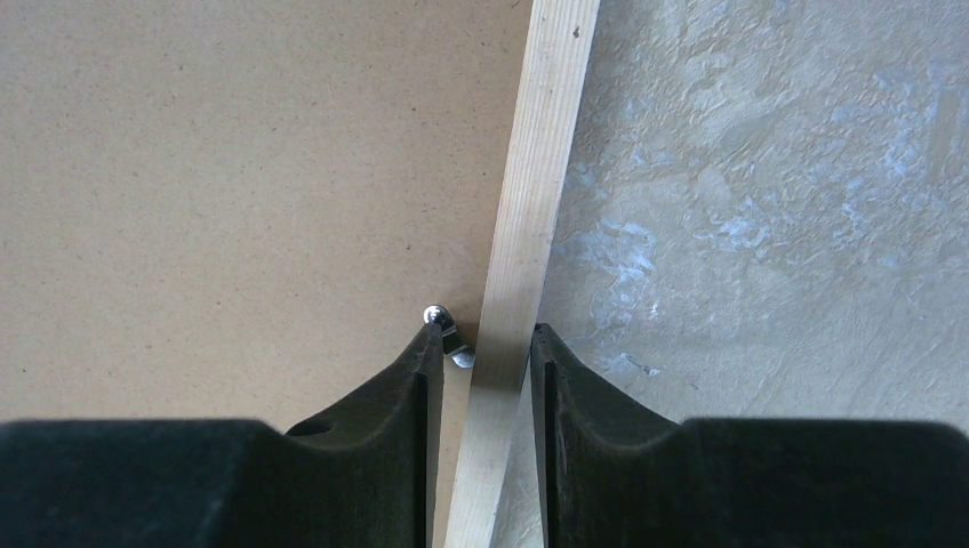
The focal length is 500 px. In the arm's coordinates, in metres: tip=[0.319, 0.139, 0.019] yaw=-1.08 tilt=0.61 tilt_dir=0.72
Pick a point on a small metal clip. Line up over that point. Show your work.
Small metal clip: at (458, 351)
Going straight down, the gripper lands at: (488, 333)
Error right in the image ≈ -0.011 m
Error up in the image ≈ -0.009 m
Image right, in the arm's axes = (cos(yaw), sin(yaw)) = (cos(-1.08), sin(-1.08)) = (0.471, -0.882)
Image up, in the arm's axes = (-sin(yaw), cos(yaw)) = (0.882, 0.471)
Move = error right · image right + error up · image up = -0.011 · (0.471, -0.882) + (-0.009) · (0.882, 0.471) = (-0.013, 0.005) m
Goal = tip + move = (0.319, 0.139) + (-0.013, 0.005) = (0.306, 0.144) m
Length of the move = √((-0.013)² + 0.005²) = 0.014 m
Already lined up (within 0.02 m)? 0.014 < 0.02, so yes
